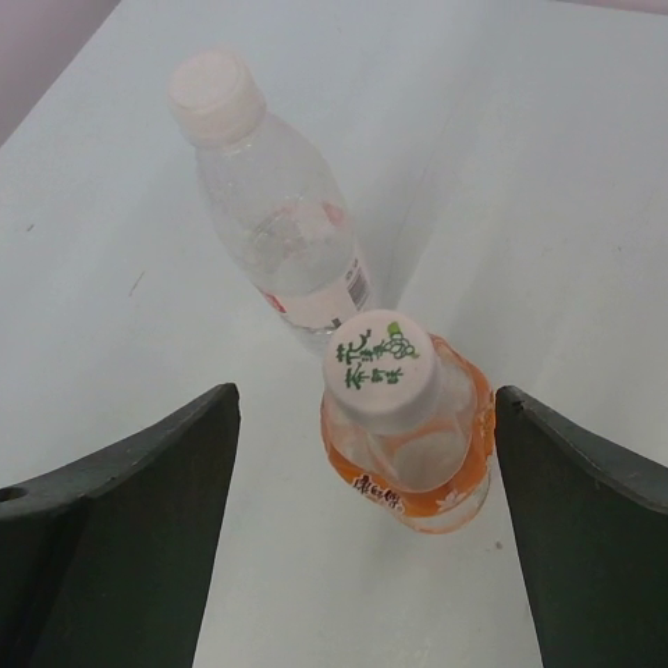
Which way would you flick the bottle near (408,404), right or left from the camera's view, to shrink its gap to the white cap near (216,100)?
left
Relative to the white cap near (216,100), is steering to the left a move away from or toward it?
toward
